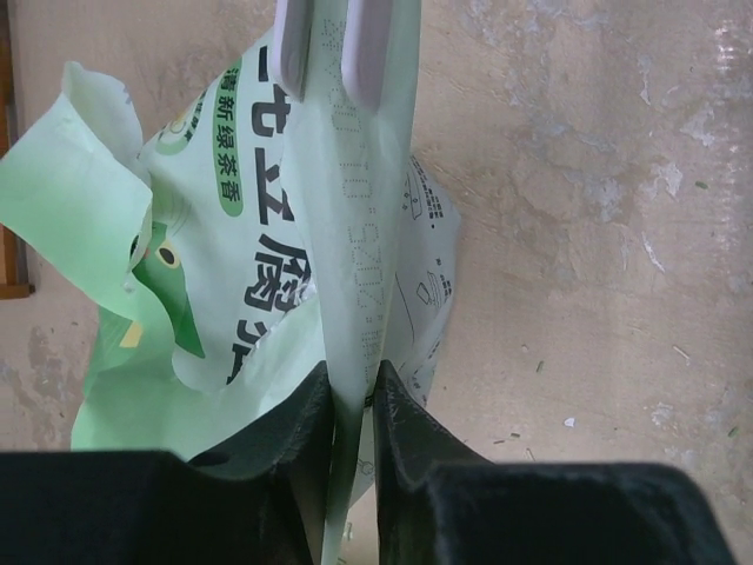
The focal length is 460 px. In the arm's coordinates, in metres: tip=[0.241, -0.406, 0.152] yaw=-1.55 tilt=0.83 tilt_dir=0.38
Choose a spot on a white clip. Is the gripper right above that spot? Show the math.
White clip: pixel (367, 22)
Where the gripper would land: (392, 344)
Gap right in the image ≈ 0.025 m (as if seen from straight overhead; perspective puts the point's pixel left of the landing spot)
Gap up in the image ≈ 0.080 m
Image right, in the arm's axes = (cos(yaw), sin(yaw)) = (cos(-1.55), sin(-1.55)) = (0.021, -1.000)
Image up, in the arm's axes = (-sin(yaw), cos(yaw)) = (1.000, 0.021)
Move = gap right × image right + gap up × image up = 0.025 × (0.021, -1.000) + 0.080 × (1.000, 0.021) = (0.081, -0.023) m
Goal = tip + move = (0.241, -0.406) + (0.081, -0.023) = (0.322, -0.429) m
Distance to move = √(0.081² + (-0.023)²) = 0.084 m
Lined up (within 0.02 m)? 0.084 ≥ 0.02, so no
